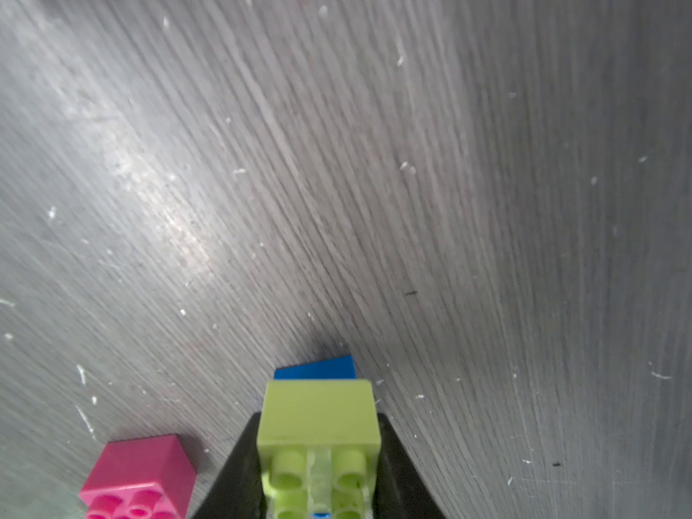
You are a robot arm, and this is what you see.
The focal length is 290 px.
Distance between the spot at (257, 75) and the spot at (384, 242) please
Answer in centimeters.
5.5 cm
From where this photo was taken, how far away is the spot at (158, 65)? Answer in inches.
2.6 in
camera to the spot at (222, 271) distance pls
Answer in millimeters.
91 mm
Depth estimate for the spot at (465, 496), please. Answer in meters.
0.171 m
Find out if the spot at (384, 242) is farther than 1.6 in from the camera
yes
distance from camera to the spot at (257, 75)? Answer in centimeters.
6.9 cm
